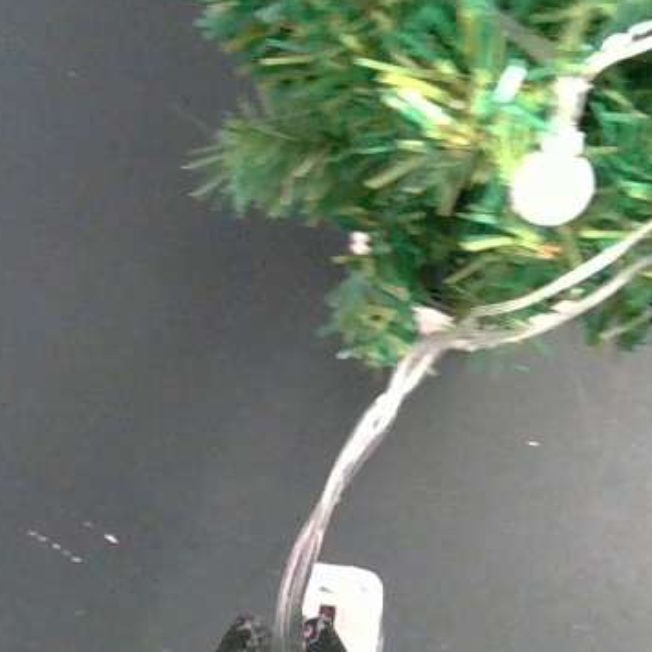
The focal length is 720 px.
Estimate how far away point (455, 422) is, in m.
0.356
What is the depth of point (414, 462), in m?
0.355
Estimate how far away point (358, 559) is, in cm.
35.0
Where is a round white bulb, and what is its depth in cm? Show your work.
Pixel: (555, 182)
Opposite edges: (511, 188), (594, 188)
Span in pixels = 594 - 511 = 83 px
Real span ≈ 1.6 cm
Distance = focal length · real span / span in pixels = 720 · 1.6 / 83 = 13.9 cm
